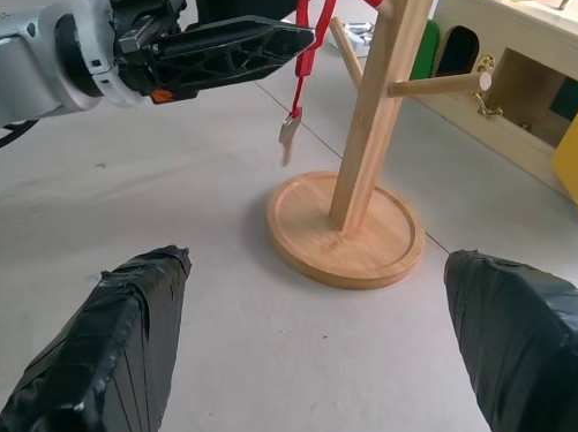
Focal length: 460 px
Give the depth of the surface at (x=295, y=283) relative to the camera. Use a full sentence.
From the lens, the surface at (x=295, y=283) is about 328 mm away.
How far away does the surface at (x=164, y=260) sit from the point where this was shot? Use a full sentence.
In camera coordinates, the surface at (x=164, y=260) has a depth of 88 mm.
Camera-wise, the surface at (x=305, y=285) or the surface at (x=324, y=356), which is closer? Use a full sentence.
Of the surface at (x=305, y=285) and the surface at (x=324, y=356), the one in front from the camera's view is the surface at (x=324, y=356).
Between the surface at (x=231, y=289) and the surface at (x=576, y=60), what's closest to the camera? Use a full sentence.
Out of the surface at (x=231, y=289) and the surface at (x=576, y=60), closest to the camera is the surface at (x=231, y=289).
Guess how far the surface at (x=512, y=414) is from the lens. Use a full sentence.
The surface at (x=512, y=414) has a depth from the camera of 74 mm.
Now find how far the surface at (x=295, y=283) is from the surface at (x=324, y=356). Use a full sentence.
Taking depth into account, the surface at (x=324, y=356) and the surface at (x=295, y=283) are 61 mm apart.
